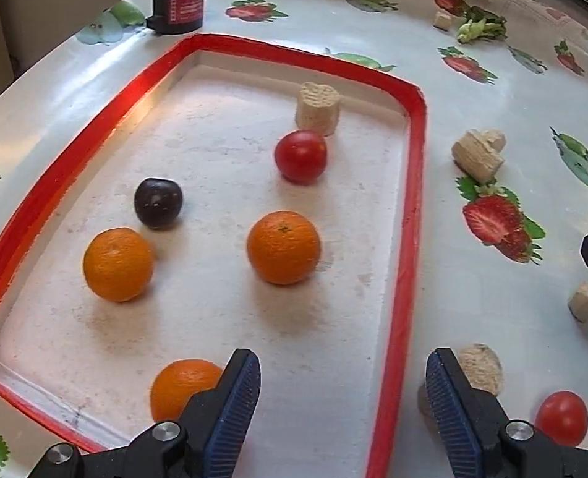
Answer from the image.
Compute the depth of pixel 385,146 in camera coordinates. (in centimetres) I'd say 27.1cm.
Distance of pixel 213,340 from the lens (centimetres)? I'd say 17.2cm.
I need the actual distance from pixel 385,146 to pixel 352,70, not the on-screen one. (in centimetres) Straight line: 7.4cm.
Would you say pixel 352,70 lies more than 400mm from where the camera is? no
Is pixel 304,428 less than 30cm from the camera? yes
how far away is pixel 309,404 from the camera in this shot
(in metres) Its depth is about 0.160m.
